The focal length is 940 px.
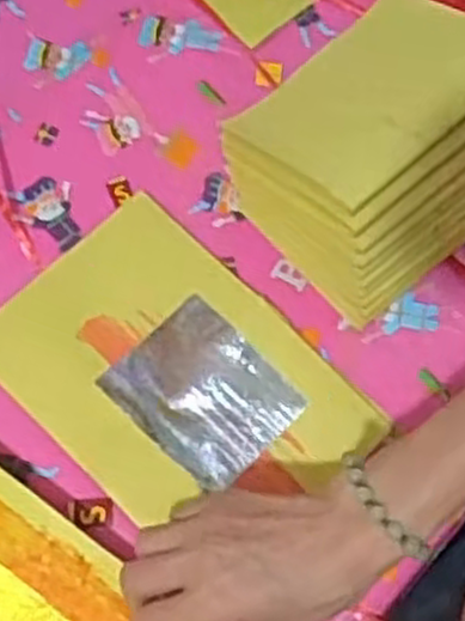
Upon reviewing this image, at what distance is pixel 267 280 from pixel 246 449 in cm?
11.7

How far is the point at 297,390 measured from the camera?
593 millimetres

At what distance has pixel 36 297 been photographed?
1.999ft

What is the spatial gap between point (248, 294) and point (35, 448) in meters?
0.167

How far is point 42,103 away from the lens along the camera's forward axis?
671mm

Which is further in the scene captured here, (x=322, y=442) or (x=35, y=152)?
(x=35, y=152)

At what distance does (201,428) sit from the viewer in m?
0.586

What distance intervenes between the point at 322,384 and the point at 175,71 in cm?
25.6

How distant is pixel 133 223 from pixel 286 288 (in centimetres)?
11.2

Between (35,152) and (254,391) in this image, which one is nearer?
(254,391)

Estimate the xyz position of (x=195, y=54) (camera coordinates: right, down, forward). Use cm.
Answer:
(-2.7, -18.5, 68.6)

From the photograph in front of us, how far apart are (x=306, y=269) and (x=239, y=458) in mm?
136

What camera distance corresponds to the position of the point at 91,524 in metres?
0.563

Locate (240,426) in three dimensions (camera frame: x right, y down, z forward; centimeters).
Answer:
(0.5, 7.3, 58.6)

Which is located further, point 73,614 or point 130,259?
point 130,259

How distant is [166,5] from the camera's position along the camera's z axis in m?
0.695

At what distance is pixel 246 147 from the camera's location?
0.577 m

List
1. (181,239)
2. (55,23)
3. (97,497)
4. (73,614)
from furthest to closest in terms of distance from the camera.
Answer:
(55,23), (181,239), (97,497), (73,614)

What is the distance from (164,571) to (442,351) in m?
0.255

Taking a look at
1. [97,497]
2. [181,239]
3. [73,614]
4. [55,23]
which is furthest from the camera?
[55,23]

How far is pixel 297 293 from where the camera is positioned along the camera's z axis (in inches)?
24.72

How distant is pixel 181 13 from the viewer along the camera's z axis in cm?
69.0

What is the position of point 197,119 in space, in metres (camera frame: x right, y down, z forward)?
(-0.025, -0.134, 0.662)
